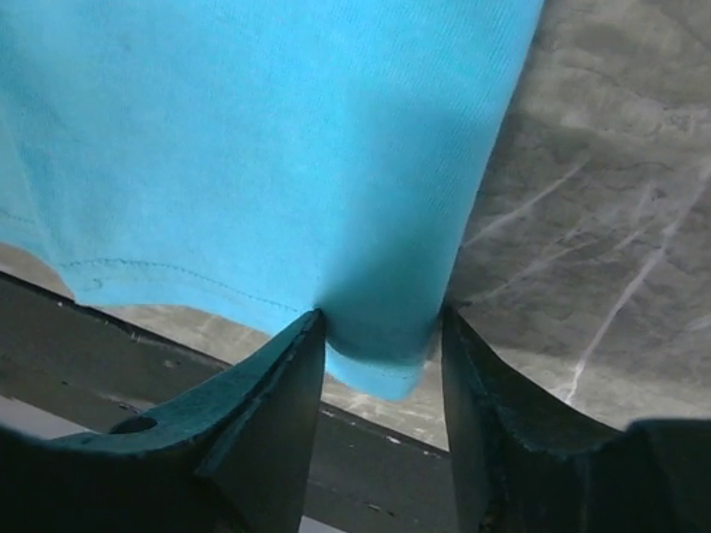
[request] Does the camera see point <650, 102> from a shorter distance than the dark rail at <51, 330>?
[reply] yes
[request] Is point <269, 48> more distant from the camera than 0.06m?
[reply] yes
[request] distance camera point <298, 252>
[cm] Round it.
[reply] 14
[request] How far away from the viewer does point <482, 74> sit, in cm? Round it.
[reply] 9
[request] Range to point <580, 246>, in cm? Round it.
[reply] 11
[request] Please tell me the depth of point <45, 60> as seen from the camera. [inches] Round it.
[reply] 5
